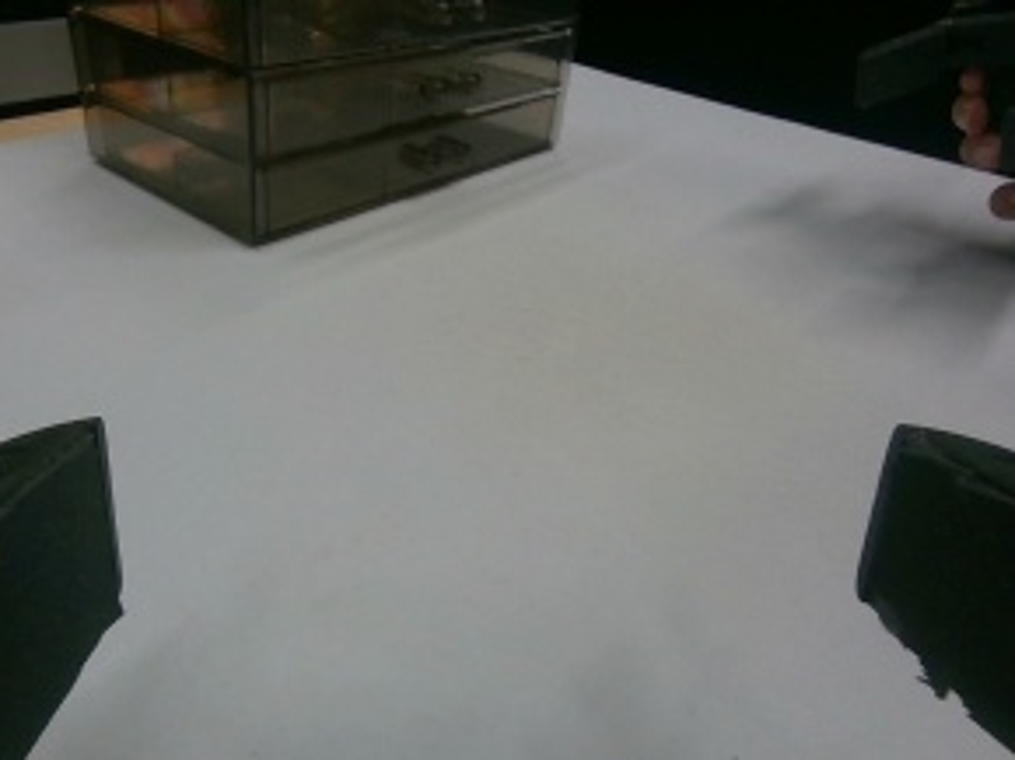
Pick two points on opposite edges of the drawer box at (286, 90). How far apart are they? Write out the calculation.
Real size: about 22.1 cm
Opposite edges: (87, 85), (521, 98)
Apparent size = sqrt((521 - 87)^2 + (98 - 85)^2) = 434 px
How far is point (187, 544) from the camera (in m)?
0.19
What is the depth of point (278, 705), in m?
0.16
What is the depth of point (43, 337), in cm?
25.8
